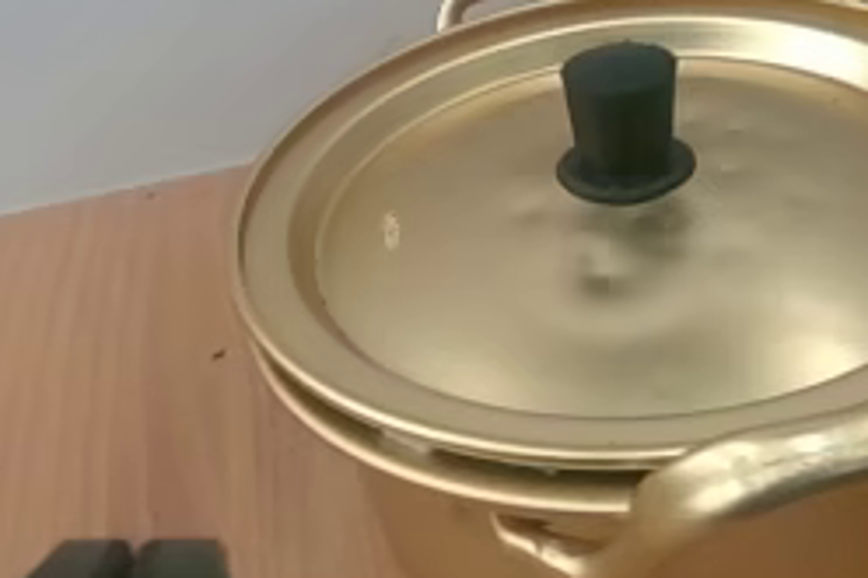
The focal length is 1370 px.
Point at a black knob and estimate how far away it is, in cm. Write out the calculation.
Position in the image: (624, 124)
Endpoints: (626, 40), (626, 204)
Apparent span = 204 - 40 = 164 px
Physical span ≈ 3.3 cm
Distance from the camera = focal length · physical span / apparent span = 1370 · 3.3 / 164 = 27.6 cm
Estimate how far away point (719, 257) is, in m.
0.251
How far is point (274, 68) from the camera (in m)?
0.482
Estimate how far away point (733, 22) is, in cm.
32.7
